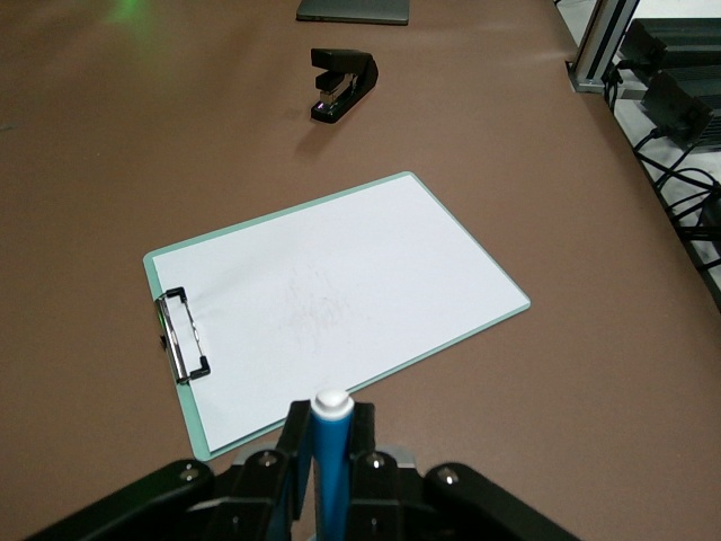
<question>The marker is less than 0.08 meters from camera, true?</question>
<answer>No.</answer>
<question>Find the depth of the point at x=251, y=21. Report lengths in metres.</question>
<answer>Around 0.805 meters.</answer>
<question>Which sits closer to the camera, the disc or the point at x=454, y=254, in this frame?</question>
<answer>No disc visible.</answer>
